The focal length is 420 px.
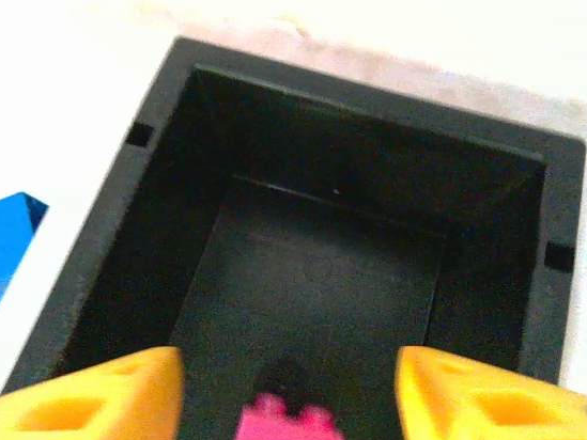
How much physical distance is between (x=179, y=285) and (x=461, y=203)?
0.109 meters

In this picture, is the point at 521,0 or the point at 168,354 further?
the point at 521,0

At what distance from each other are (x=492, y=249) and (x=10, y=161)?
0.692ft

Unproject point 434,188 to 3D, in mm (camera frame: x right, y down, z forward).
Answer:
(48, -11, 142)

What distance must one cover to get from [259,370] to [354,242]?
6.5 cm

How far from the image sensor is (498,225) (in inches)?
5.01

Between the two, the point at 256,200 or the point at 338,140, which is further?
the point at 256,200

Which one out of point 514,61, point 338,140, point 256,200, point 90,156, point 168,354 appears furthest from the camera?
point 514,61

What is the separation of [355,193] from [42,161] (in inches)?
5.84

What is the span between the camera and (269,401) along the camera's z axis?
15.2 centimetres

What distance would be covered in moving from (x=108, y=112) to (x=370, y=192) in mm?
137

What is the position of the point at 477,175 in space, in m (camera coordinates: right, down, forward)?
(0.055, -0.013, 0.125)

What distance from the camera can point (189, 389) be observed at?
0.165 metres

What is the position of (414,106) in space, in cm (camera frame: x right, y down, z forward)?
(3.3, -3.2, 11.6)

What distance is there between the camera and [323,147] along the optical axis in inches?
5.54

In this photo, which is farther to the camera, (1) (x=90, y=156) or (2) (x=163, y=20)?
(2) (x=163, y=20)

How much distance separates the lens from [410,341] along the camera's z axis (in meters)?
0.169

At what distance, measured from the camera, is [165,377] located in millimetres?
86

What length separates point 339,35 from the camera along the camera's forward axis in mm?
219

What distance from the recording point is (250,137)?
0.490 feet

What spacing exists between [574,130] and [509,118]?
0.031 metres

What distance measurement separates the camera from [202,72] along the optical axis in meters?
0.120

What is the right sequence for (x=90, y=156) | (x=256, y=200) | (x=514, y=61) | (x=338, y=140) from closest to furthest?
(x=90, y=156) < (x=338, y=140) < (x=256, y=200) < (x=514, y=61)
